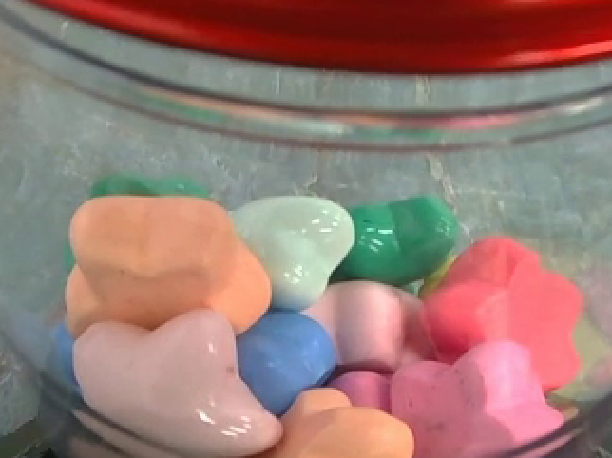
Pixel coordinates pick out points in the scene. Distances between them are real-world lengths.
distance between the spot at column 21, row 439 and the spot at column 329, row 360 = 50 mm.
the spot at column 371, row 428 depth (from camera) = 76 mm.
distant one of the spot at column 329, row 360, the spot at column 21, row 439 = The spot at column 21, row 439.
